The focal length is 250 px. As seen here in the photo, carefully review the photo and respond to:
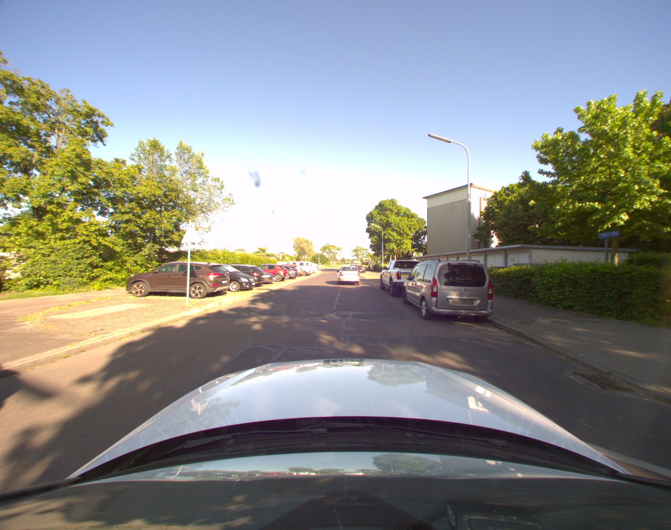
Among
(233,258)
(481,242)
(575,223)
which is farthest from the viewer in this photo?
(481,242)

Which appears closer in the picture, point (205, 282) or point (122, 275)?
point (205, 282)

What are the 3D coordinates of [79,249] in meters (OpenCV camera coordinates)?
(-12.16, -0.67, 11.71)

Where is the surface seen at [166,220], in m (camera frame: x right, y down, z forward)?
(-11.64, -2.81, 16.84)

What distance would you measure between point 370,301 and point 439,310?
4.15 meters

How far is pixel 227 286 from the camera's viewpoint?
12456 millimetres

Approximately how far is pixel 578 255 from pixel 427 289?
1555cm

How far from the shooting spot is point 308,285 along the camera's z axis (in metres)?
18.7

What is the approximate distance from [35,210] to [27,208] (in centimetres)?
169

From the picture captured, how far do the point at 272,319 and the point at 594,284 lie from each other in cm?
907

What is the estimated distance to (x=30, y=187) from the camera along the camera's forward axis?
1031 centimetres

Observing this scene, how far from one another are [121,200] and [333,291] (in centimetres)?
1352

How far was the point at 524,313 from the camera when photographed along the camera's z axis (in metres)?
7.63

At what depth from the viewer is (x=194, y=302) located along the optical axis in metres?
9.29

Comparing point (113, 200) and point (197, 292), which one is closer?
point (197, 292)

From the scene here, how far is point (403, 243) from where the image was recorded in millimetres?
46815

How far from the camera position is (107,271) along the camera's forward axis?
13207mm

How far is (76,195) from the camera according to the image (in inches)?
465

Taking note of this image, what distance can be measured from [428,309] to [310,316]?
345 centimetres

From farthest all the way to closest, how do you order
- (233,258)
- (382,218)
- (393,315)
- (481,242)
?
(382,218) → (481,242) → (233,258) → (393,315)

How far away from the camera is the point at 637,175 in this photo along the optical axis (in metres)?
7.31

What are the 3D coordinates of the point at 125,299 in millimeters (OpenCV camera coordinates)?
(-8627, 1415, 10076)

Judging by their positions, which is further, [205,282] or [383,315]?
[205,282]
